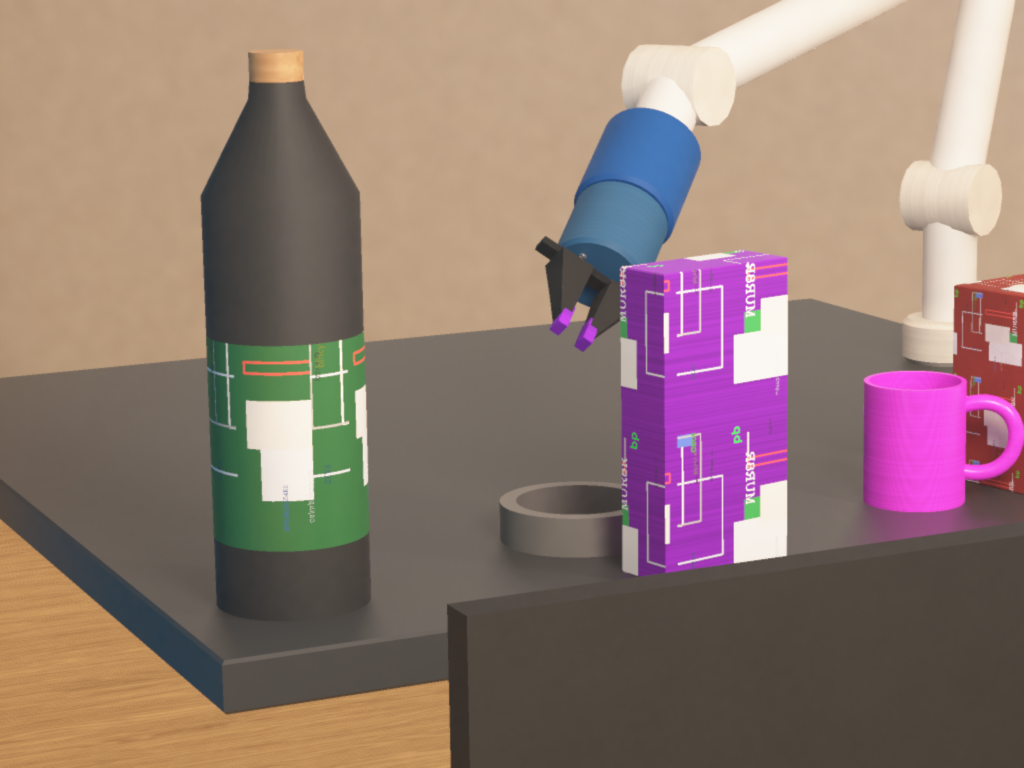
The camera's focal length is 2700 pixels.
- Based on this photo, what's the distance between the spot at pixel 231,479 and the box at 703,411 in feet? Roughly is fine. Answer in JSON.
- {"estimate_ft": 1}
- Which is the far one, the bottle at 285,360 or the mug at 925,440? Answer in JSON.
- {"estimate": "mug"}
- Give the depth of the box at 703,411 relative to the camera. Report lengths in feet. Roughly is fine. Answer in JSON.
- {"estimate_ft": 5}
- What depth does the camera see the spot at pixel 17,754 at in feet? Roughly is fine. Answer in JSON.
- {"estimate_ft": 12}
